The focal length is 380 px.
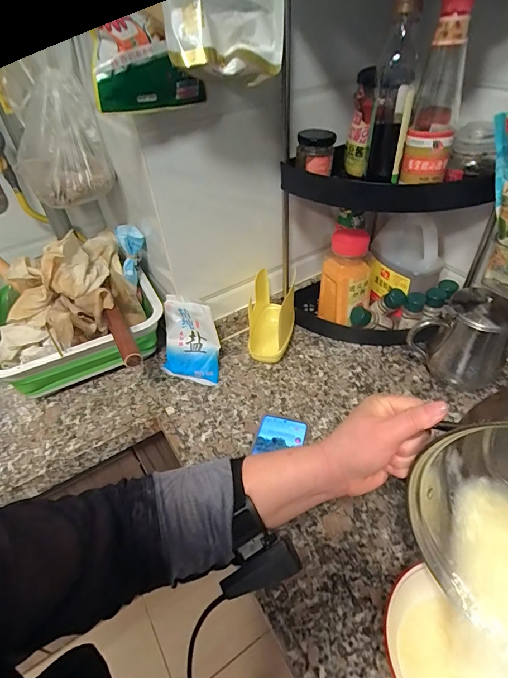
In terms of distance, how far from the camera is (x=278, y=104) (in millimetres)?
567

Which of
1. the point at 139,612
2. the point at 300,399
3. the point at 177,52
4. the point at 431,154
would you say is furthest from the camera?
the point at 139,612

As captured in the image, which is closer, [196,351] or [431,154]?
[431,154]

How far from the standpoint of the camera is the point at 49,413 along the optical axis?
2.256 feet

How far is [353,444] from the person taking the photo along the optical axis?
0.332 meters

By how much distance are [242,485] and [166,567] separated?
94mm

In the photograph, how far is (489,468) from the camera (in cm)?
41.3

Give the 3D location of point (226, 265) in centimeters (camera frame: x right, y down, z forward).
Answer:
(-5.2, -13.8, 71.2)

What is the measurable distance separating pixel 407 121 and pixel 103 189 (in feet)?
1.658

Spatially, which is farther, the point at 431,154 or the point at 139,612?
the point at 139,612

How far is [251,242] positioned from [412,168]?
11.47 inches

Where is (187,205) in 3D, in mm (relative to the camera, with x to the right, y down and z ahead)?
(-107, -216, 608)

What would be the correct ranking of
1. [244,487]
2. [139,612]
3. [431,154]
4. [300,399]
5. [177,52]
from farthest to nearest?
1. [139,612]
2. [300,399]
3. [431,154]
4. [177,52]
5. [244,487]

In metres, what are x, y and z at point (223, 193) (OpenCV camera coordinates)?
(-0.051, -0.240, 0.624)

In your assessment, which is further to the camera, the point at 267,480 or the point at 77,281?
the point at 77,281

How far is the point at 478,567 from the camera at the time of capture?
35.8 centimetres

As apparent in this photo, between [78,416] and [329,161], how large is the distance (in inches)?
24.14

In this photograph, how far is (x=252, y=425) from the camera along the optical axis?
24.90 inches

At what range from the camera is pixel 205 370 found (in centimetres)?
70.3

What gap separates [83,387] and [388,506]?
0.565 metres

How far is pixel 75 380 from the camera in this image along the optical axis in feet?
2.289

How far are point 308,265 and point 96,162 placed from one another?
462mm

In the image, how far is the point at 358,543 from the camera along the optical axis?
0.488 m
